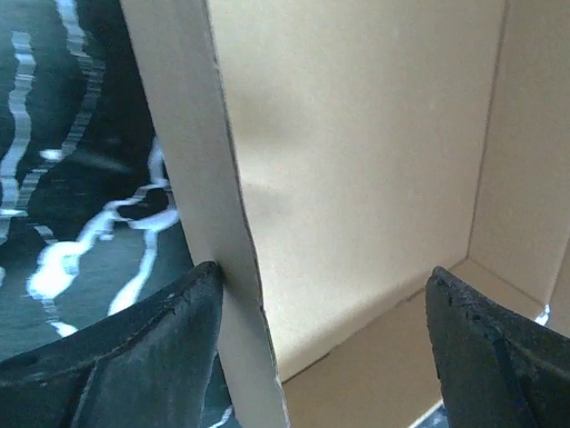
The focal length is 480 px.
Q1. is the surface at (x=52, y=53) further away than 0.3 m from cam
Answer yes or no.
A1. no

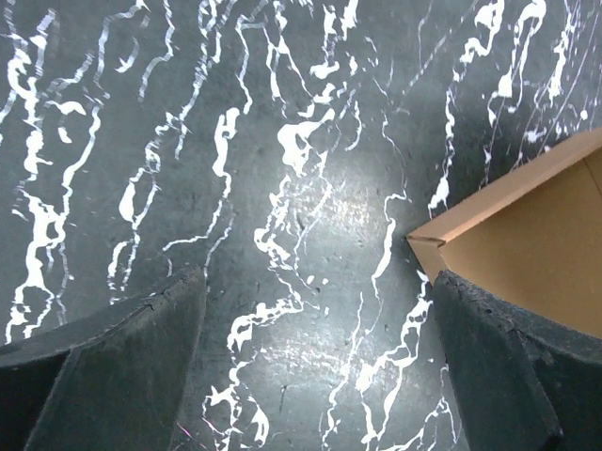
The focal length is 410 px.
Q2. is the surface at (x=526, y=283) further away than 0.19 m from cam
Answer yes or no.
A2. yes

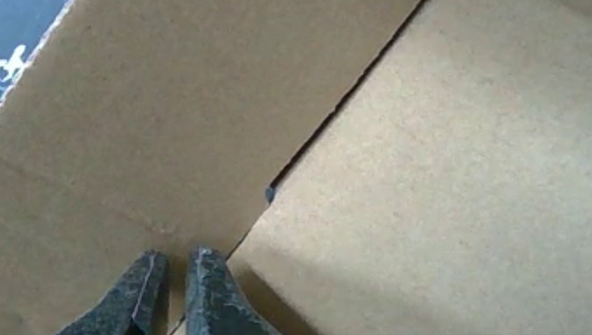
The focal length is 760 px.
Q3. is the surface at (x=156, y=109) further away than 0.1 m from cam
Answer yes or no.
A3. yes

